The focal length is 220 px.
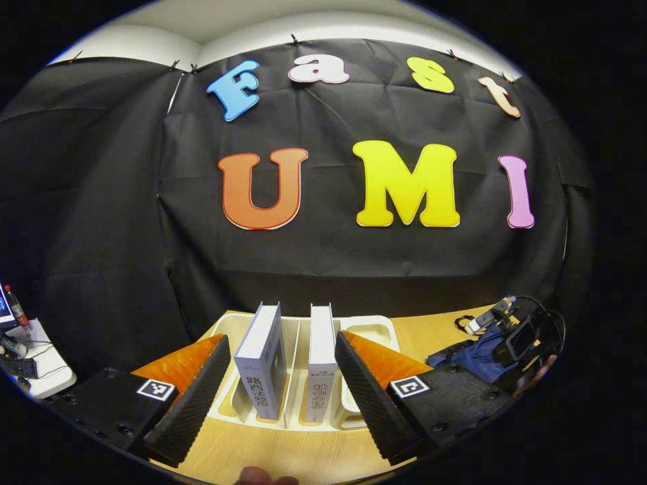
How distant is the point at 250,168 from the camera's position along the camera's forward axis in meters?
0.57

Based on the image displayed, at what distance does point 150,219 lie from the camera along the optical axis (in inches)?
21.44

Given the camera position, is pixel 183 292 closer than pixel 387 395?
No

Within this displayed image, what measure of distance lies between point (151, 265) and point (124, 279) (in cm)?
12.1

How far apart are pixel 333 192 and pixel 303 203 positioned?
90mm

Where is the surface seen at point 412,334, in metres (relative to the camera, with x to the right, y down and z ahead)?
(0.281, 0.308, 0.563)

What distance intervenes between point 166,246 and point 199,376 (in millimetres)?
714

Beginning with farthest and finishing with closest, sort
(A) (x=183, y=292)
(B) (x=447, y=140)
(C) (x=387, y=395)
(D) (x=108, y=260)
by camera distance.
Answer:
1. (A) (x=183, y=292)
2. (B) (x=447, y=140)
3. (D) (x=108, y=260)
4. (C) (x=387, y=395)

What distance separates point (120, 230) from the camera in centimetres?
43.9

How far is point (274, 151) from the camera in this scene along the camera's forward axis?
0.57 m

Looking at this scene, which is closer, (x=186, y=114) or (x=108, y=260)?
(x=108, y=260)

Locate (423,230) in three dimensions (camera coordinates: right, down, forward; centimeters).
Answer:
(29.7, -4.2, 59.0)

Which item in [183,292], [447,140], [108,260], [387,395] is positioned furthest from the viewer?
[183,292]

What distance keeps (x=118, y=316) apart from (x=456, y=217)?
44.03 inches

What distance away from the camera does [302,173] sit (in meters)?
0.57

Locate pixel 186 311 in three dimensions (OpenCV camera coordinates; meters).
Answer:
(-0.522, 0.309, 0.675)

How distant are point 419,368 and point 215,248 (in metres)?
0.66

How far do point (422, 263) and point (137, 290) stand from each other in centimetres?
91.3

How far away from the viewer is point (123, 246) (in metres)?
0.45

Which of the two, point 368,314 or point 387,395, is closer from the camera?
point 387,395

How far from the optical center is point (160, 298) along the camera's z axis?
1.886ft

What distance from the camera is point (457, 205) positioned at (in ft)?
1.86

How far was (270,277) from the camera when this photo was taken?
63.2 centimetres
